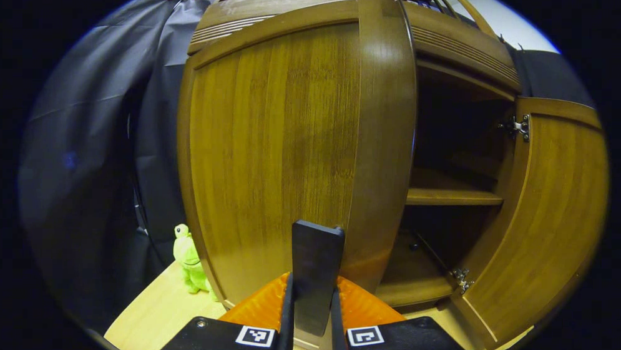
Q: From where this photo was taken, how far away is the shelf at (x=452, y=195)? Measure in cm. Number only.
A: 23.4
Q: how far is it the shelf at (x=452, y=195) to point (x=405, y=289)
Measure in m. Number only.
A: 0.277
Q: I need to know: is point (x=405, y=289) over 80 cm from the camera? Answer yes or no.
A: No.
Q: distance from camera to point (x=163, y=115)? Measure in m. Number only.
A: 0.534
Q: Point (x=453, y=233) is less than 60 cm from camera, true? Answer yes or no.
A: Yes.
